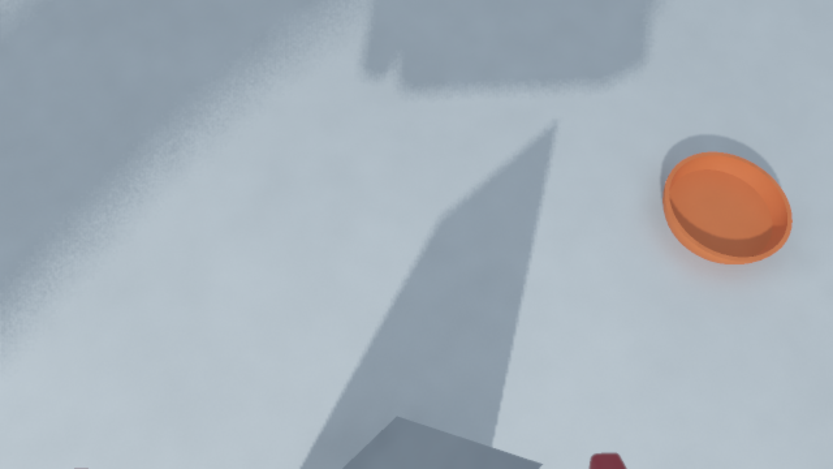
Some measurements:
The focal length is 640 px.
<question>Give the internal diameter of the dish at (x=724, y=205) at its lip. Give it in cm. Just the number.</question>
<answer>5</answer>
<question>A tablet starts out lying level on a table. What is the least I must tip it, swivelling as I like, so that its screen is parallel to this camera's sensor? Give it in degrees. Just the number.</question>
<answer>28</answer>
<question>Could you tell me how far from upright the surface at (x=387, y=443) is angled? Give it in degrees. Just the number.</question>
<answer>23</answer>
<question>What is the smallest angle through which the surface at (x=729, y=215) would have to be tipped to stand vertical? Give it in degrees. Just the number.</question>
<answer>90</answer>
